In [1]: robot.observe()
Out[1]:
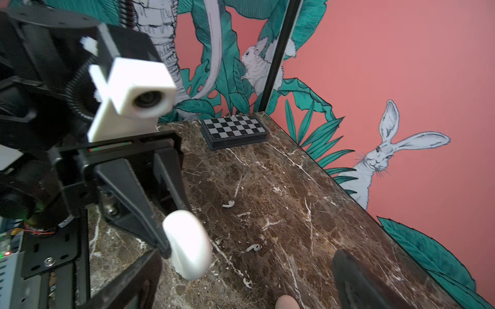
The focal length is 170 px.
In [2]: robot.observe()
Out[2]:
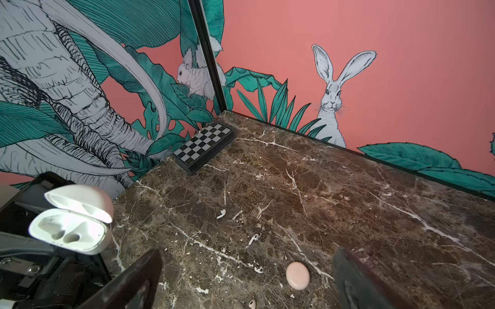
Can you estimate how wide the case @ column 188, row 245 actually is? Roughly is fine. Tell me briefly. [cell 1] Maybe 3cm.
